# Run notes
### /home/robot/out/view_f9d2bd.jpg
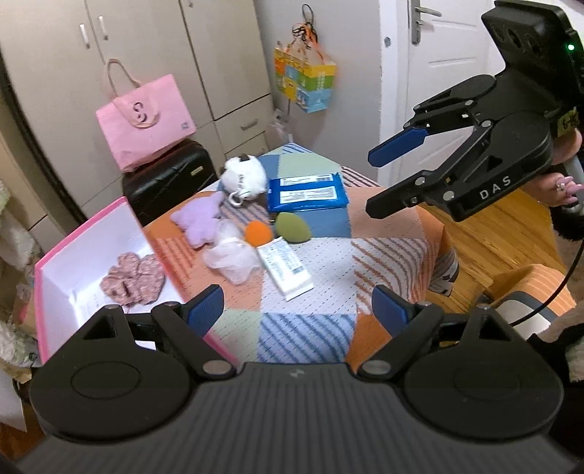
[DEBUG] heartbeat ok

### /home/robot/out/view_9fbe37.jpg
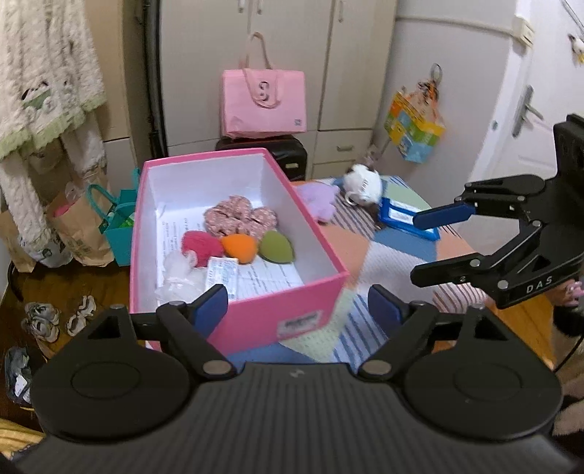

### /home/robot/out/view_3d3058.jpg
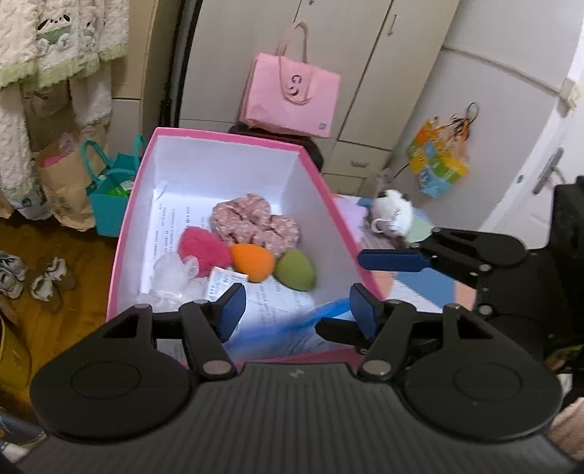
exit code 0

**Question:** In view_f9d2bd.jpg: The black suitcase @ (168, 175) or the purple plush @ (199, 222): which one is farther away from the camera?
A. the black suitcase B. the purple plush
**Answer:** A

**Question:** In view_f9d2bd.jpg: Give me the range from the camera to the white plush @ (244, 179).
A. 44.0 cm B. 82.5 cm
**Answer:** A

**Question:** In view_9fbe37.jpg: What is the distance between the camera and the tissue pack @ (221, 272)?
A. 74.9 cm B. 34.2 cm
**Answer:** B

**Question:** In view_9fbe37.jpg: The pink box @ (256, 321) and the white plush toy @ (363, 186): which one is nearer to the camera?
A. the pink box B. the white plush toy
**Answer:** A

